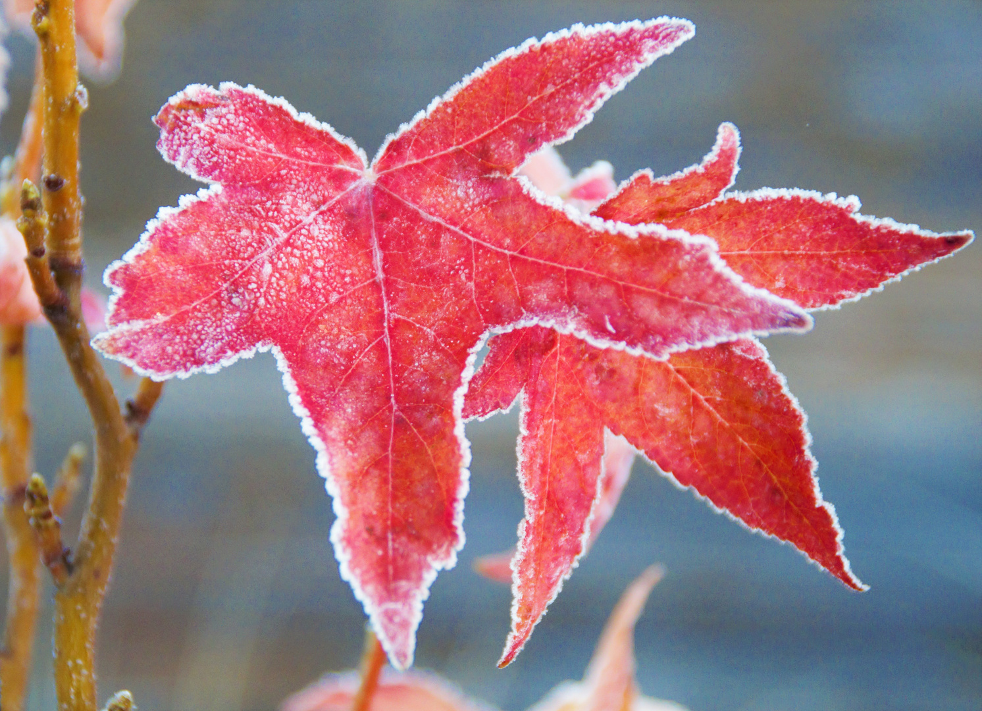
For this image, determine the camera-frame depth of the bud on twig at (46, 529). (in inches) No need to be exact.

~6in.

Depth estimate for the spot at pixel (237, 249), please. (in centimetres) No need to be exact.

~12cm.

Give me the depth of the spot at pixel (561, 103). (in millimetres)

~125mm.

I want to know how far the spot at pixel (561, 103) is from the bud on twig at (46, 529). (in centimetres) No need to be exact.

~9cm.

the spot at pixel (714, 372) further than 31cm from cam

No.

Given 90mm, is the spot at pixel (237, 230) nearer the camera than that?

No.

